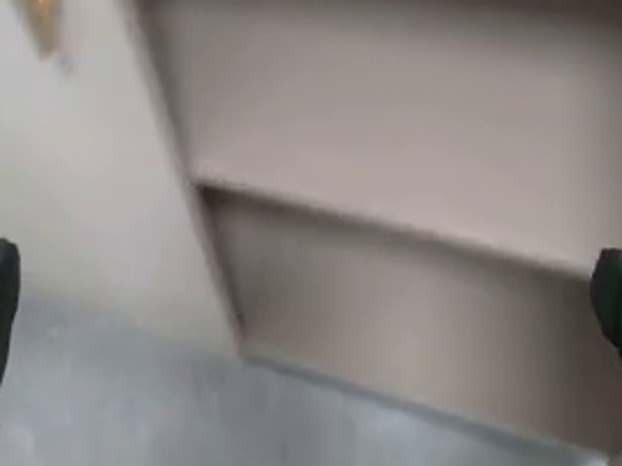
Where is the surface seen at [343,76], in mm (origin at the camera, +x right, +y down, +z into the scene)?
(24, -123, 608)

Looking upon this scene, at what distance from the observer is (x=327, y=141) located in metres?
0.57

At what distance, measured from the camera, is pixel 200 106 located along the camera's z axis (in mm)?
601

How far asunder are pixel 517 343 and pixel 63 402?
548 mm

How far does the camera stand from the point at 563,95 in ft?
1.90

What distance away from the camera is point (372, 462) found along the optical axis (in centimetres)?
82.4

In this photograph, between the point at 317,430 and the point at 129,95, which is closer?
the point at 129,95

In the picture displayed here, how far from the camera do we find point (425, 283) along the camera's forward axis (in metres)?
0.80

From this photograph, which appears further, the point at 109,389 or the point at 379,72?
the point at 109,389

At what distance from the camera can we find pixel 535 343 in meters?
0.75

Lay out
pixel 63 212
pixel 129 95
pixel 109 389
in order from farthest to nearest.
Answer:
pixel 109 389 → pixel 63 212 → pixel 129 95

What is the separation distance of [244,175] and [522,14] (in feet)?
0.88

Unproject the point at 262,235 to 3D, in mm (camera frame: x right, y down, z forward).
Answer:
(-56, 3, 852)

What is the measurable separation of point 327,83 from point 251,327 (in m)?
0.30

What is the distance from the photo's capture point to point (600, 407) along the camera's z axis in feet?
2.33

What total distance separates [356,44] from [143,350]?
1.658ft

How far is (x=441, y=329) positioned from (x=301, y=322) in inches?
5.68

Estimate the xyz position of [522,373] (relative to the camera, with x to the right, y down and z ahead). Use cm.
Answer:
(20.4, 13.7, 73.8)

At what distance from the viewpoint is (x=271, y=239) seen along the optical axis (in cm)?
84.7

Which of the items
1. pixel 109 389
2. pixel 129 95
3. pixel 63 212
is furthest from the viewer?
pixel 109 389

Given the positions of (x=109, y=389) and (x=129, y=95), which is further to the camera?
(x=109, y=389)

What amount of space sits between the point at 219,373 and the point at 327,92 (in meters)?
0.44

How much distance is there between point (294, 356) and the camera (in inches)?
30.51
